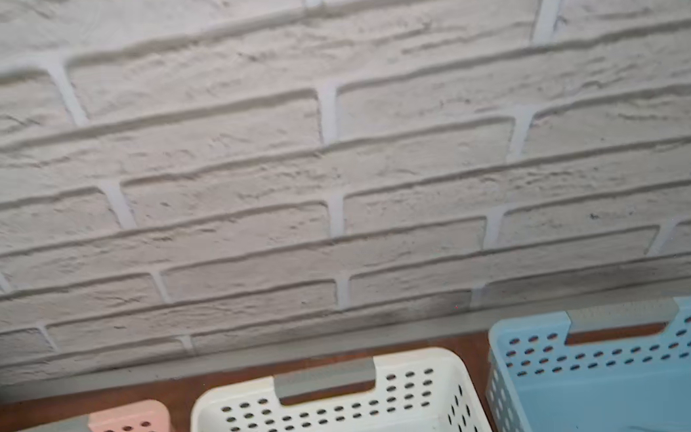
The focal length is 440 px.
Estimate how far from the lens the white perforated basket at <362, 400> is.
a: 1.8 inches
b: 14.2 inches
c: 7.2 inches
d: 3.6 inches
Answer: b
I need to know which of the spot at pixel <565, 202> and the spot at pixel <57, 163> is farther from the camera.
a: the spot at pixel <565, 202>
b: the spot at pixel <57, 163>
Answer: a
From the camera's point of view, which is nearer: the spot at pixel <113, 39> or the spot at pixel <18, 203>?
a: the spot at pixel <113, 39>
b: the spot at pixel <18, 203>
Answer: a
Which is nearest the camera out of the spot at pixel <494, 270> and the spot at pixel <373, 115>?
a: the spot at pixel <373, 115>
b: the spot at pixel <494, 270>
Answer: a
